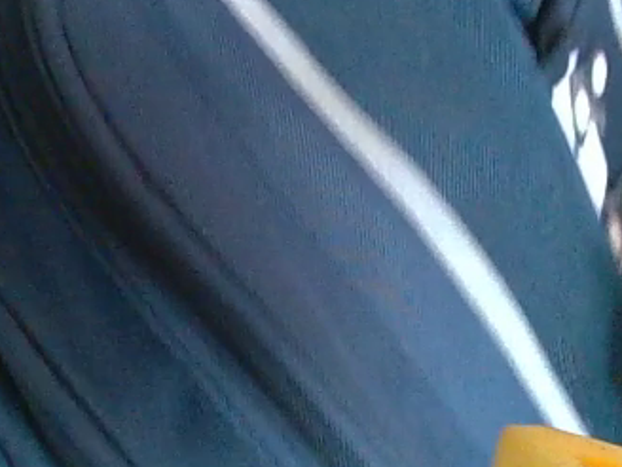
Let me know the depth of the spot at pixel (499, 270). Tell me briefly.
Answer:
From the viewpoint of this photo, the spot at pixel (499, 270) is 20.4 cm away.
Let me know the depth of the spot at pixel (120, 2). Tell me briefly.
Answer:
From the viewpoint of this photo, the spot at pixel (120, 2) is 14.2 cm away.
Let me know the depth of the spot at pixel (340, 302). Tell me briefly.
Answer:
From the viewpoint of this photo, the spot at pixel (340, 302) is 16.0 cm away.
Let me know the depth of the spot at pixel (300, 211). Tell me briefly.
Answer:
From the viewpoint of this photo, the spot at pixel (300, 211) is 15.7 cm away.
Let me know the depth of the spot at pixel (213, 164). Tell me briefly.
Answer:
From the viewpoint of this photo, the spot at pixel (213, 164) is 14.8 cm away.
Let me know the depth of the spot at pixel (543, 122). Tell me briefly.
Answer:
From the viewpoint of this photo, the spot at pixel (543, 122) is 24.6 cm away.
